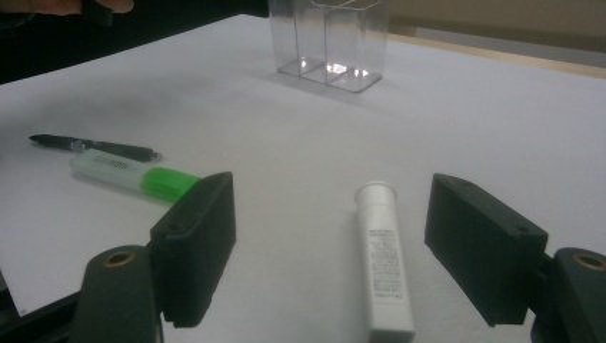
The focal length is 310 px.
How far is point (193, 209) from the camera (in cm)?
7.6
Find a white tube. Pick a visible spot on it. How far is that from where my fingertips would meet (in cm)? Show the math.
Where the fingertips would meet: at (327, 195), depth ≈ 11.2 cm
White tube: at (385, 257), depth ≈ 15.6 cm
Ahead = object depth − fingertip depth = 15.6 − 11.2 = 4.4 cm
Right of the fingertips ≈ 3.3 cm
Down from the fingertips ≈ 3.5 cm
Distance = √(ahead² + right² + down²) = √(4.4² + 3.3² + 3.5²) = 6.5 cm
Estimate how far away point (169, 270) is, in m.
0.066
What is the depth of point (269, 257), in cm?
18.7
